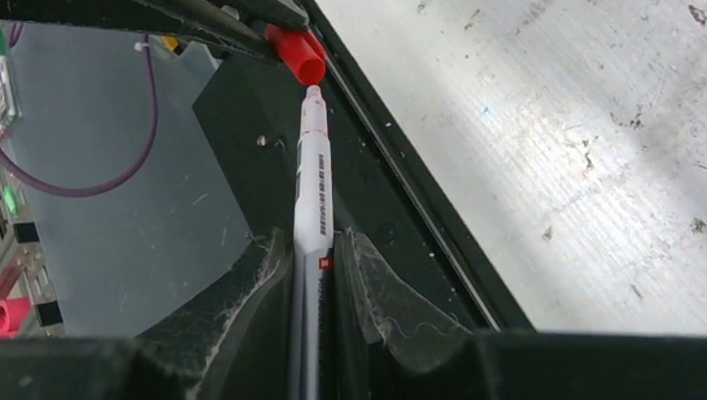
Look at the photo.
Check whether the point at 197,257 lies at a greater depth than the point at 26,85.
no
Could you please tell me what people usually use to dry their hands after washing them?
A towel.
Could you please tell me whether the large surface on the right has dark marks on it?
Yes, it does.
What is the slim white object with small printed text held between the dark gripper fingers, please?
It is a marker pen.
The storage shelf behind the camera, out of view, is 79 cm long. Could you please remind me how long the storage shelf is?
79 cm.
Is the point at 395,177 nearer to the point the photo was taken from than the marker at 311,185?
no
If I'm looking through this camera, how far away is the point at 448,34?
34.1 centimetres
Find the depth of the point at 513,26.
31.5 centimetres
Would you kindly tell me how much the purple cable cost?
Sorry, the photo can't show that.
